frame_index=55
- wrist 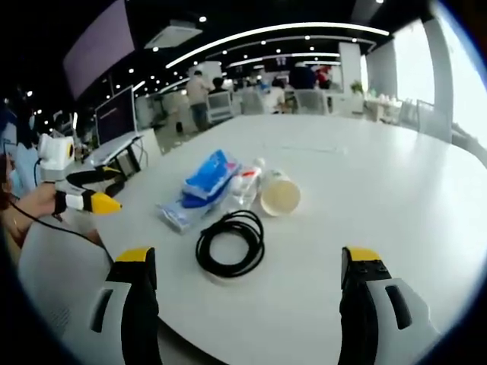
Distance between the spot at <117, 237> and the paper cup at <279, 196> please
about 380 millimeters
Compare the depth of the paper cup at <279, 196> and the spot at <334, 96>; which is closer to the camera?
the paper cup at <279, 196>
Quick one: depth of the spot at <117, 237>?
about 274 millimeters
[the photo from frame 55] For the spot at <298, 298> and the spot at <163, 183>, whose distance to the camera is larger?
the spot at <163, 183>
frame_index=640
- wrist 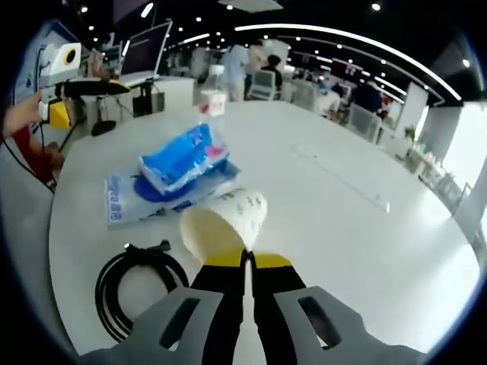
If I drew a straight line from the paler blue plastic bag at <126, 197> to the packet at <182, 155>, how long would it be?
about 110 millimeters
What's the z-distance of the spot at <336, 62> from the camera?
about 1999 millimeters
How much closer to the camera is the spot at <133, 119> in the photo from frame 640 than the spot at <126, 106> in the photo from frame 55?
85 millimeters
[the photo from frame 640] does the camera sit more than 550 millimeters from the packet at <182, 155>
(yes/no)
no
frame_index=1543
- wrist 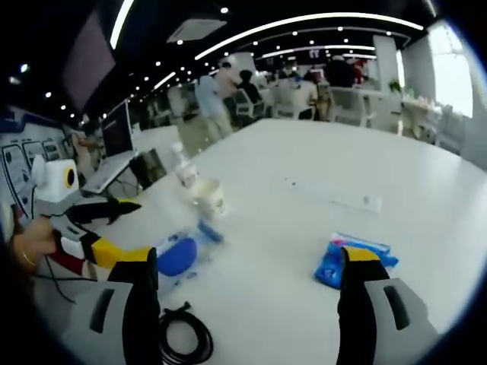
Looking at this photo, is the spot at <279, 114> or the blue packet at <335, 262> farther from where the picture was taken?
the spot at <279, 114>
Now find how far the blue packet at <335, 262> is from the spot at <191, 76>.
about 5205 millimeters
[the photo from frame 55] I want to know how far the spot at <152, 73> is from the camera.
about 3827 millimeters
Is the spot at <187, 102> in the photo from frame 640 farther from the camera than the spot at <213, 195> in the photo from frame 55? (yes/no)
yes
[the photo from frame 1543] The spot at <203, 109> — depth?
about 2359 millimeters
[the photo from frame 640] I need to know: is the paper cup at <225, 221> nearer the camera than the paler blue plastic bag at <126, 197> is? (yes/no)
yes
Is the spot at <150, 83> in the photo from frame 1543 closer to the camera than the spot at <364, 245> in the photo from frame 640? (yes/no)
no
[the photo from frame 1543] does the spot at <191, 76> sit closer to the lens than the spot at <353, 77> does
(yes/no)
no
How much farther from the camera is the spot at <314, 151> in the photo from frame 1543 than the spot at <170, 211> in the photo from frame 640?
340 millimeters
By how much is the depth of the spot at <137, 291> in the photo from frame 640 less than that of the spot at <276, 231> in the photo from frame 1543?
202 millimeters
